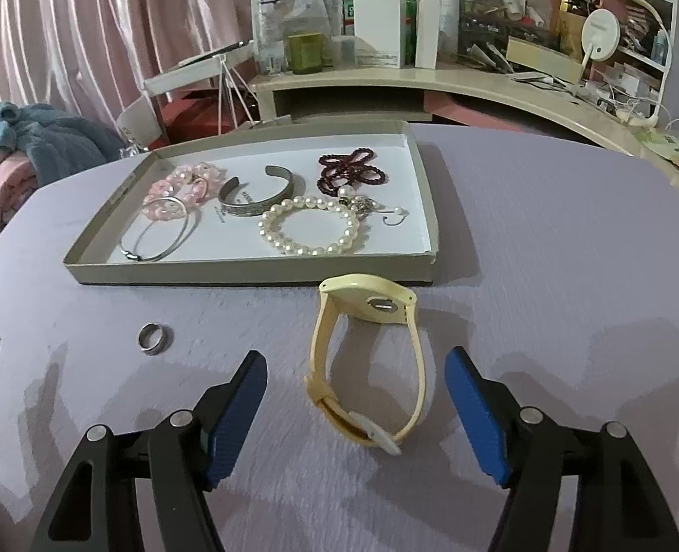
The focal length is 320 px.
From this vantage point, how far off is the surface at (358, 270) in meters? Answer in JSON.
Answer: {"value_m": 0.177}
Looking at this photo, what's the depth of the bench @ (563, 246) in meters? Answer in JSON.
Answer: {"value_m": 0.197}
Of the surface at (534, 70) and the tray @ (250, 273), which one is farther from the camera? Answer in JSON.
Answer: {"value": "surface at (534, 70)"}
Tell me if the yellow watch @ (368, 365) is beyond 0.3 m from the camera. Answer in JSON.
Answer: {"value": false}
